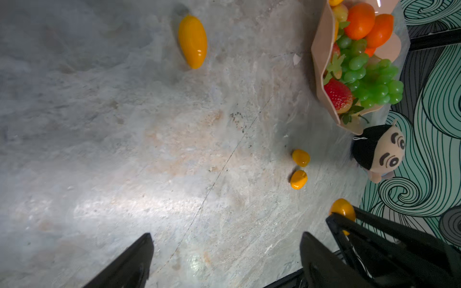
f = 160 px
The small yellow-orange oval fruit at pixel (298, 180) vs. the longer yellow fruit at pixel (191, 33): which is closer to the gripper fingertips?
A: the small yellow-orange oval fruit B: the longer yellow fruit
B
Right or left? Which way must the fruit bowl at pixel (388, 51) be moved for it to appear horizontally centred in the photo?
A: right B: left
B
Thinking about the longer yellow fruit at pixel (191, 33), would the fruit bowl at pixel (388, 51) need to go farther away from the camera or closer to the camera to end up in the same spot?
A: closer B: farther
A
Does the small yellow-orange oval fruit at pixel (298, 180) need to move down or up in the image so that it reaches the fruit bowl at pixel (388, 51)?
A: up B: down
A
